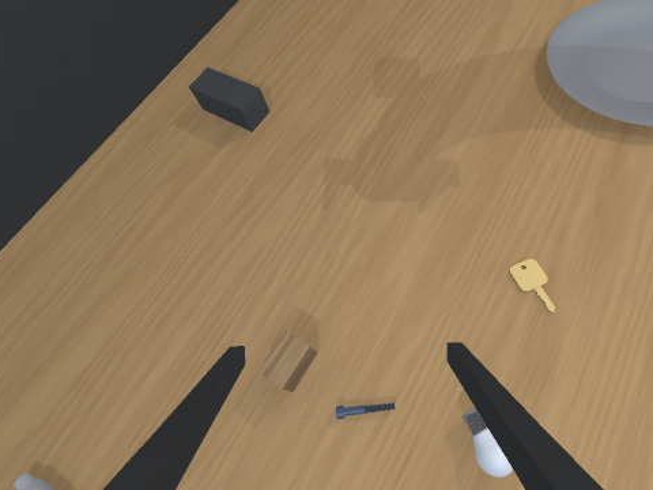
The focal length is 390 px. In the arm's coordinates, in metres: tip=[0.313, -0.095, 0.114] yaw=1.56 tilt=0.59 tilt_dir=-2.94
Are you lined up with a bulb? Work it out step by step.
Bulb: pixel (486, 447)
Going straight down, the gripper lands at: (376, 390)
Offset right in the picture ~ 0.072 m
Offset up in the picture ~ -0.039 m
Picture right, in the arm's axes = (cos(yaw), sin(yaw)) = (cos(1.56), sin(1.56)) = (0.011, 1.000)
Picture up, in the arm's axes = (-sin(yaw), cos(yaw)) = (-1.000, 0.011)
Move = offset right * picture right + offset up * picture up = 0.072 * (0.011, 1.000) + (-0.039) * (-1.000, 0.011) = (0.040, 0.072) m
Goal = tip + move = (0.313, -0.095) + (0.040, 0.072) = (0.353, -0.023) m
Distance to move = sqrt(0.040**2 + 0.072**2) = 0.082 m
Lined up (within 0.02 m)? 0.082 >= 0.02, so no
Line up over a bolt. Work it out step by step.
Bolt: pixel (362, 410)
Going straight down, the gripper lands at: (376, 390)
Offset right in the picture ~ -0.010 m
Offset up in the picture ~ -0.015 m
Picture right, in the arm's axes = (cos(yaw), sin(yaw)) = (cos(1.56), sin(1.56)) = (0.011, 1.000)
Picture up, in the arm's axes = (-sin(yaw), cos(yaw)) = (-1.000, 0.011)
Move = offset right * picture right + offset up * picture up = -0.010 * (0.011, 1.000) + (-0.015) * (-1.000, 0.011) = (0.015, -0.010) m
Goal = tip + move = (0.313, -0.095) + (0.015, -0.010) = (0.328, -0.105) m
Distance to move = sqrt(0.015**2 + (-0.010)**2) = 0.018 m
Already lined up (within 0.02 m)? 0.018 < 0.02, so yes
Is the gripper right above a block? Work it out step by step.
Block: pixel (287, 361)
Going straight down, the gripper lands at: (376, 390)
Offset right in the picture ~ -0.063 m
Offset up in the picture ~ 0.019 m
Picture right, in the arm's axes = (cos(yaw), sin(yaw)) = (cos(1.56), sin(1.56)) = (0.011, 1.000)
Picture up, in the arm's axes = (-sin(yaw), cos(yaw)) = (-1.000, 0.011)
Move = offset right * picture right + offset up * picture up = -0.063 * (0.011, 1.000) + 0.019 * (-1.000, 0.011) = (-0.020, -0.063) m
Goal = tip + move = (0.313, -0.095) + (-0.020, -0.063) = (0.293, -0.158) m
Distance to move = sqrt((-0.020)**2 + (-0.063)**2) = 0.066 m
Lined up (within 0.02 m)? 0.066 >= 0.02, so no
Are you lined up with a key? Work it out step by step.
Key: pixel (531, 281)
Going straight down, the gripper lands at: (376, 390)
Offset right in the picture ~ 0.130 m
Offset up in the picture ~ 0.079 m
Picture right, in the arm's axes = (cos(yaw), sin(yaw)) = (cos(1.56), sin(1.56)) = (0.011, 1.000)
Picture up, in the arm's axes = (-sin(yaw), cos(yaw)) = (-1.000, 0.011)
Move = offset right * picture right + offset up * picture up = 0.130 * (0.011, 1.000) + 0.079 * (-1.000, 0.011) = (-0.078, 0.131) m
Goal = tip + move = (0.313, -0.095) + (-0.078, 0.131) = (0.235, 0.036) m
Distance to move = sqrt((-0.078)**2 + 0.131**2) = 0.152 m
Lined up (within 0.02 m)? 0.152 >= 0.02, so no
